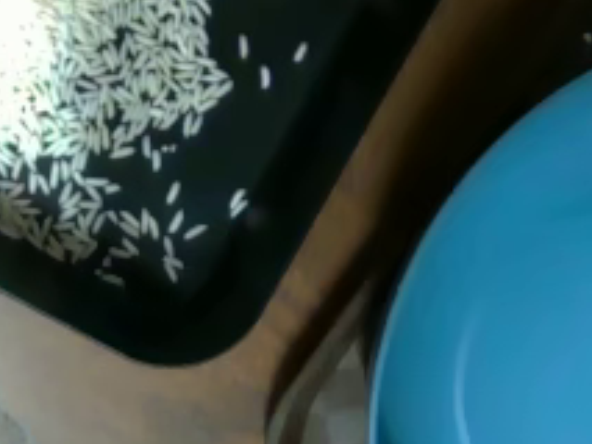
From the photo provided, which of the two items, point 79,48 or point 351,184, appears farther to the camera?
point 351,184

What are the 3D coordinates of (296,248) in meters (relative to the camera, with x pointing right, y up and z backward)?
(-0.001, -0.007, -0.248)

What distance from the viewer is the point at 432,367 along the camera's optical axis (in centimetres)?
27.1

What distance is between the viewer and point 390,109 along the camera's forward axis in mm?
271

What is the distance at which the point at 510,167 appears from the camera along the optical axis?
10.31 inches

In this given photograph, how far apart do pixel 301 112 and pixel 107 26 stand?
0.059m

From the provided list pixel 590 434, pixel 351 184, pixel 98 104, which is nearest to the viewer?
pixel 98 104

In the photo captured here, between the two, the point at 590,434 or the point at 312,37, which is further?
the point at 590,434

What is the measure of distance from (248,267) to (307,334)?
31 mm

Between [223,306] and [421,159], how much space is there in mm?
74

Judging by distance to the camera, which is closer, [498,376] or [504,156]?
[504,156]

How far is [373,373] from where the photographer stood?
0.224 meters

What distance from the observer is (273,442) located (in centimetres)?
26.5

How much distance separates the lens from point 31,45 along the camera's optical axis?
0.804 ft

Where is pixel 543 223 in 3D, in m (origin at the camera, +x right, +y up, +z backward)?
(0.072, -0.001, -0.279)

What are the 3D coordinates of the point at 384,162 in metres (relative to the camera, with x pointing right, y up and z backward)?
(0.025, 0.017, -0.272)

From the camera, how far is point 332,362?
0.269 m

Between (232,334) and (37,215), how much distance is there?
6.4 centimetres

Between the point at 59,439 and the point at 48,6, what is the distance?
123 millimetres

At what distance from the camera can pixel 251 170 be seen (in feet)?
0.855

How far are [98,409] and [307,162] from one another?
93 millimetres

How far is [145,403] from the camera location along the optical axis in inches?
10.25

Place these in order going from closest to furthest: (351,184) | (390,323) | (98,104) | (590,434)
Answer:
(390,323) → (98,104) → (351,184) → (590,434)
